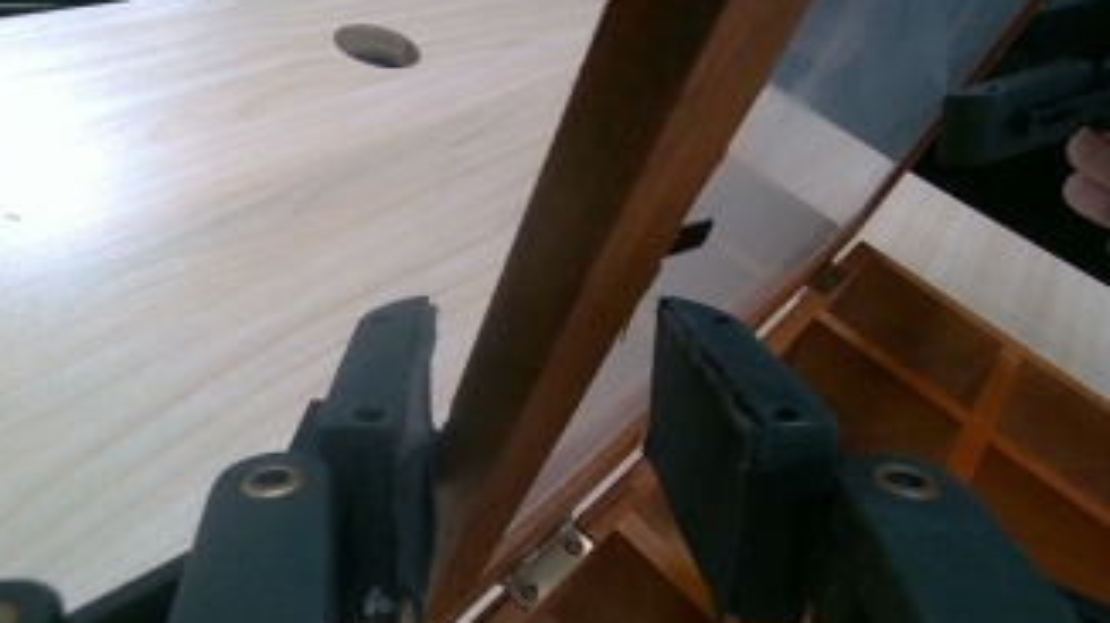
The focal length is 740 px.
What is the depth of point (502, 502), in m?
0.094
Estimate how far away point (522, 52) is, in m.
0.462
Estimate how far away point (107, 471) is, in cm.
20.2
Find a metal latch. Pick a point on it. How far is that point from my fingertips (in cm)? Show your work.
Where the fingertips would meet: pixel (537, 355), depth ≈ 11.2 cm
Metal latch: pixel (553, 560), depth ≈ 16.2 cm
Forward = object depth − fingertip depth = 16.2 − 11.2 = 5.0 cm
Right of the fingertips ≈ 0.8 cm
Down from the fingertips ≈ 4.8 cm
Straight-line distance = √(forward² + right² + down²) = √(5.0² + 0.8² + 4.8²) = 7.0 cm
